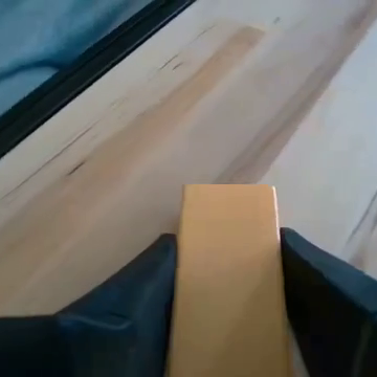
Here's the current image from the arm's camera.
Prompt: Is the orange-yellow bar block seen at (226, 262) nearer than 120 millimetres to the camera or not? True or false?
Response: True.

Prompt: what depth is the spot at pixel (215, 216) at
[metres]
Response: Approximately 0.10 metres.

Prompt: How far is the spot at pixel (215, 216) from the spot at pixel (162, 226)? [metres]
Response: Approximately 0.03 metres.

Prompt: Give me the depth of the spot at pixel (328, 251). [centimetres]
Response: Approximately 12 centimetres.

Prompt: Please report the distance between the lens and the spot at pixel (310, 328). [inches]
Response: Approximately 3 inches.

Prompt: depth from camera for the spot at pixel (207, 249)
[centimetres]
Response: Approximately 10 centimetres.

